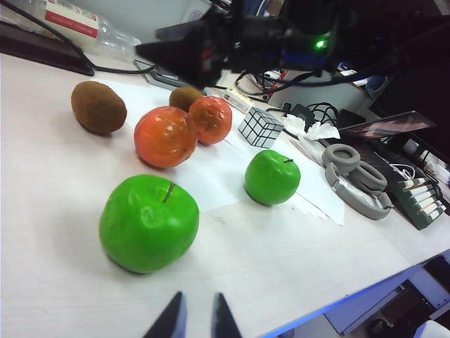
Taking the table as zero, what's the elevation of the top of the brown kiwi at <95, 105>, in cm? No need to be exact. 5 cm
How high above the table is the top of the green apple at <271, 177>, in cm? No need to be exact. 7 cm
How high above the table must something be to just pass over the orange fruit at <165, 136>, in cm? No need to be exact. 7 cm
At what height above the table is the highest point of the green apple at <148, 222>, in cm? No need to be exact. 7 cm
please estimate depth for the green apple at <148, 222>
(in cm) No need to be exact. 24 cm
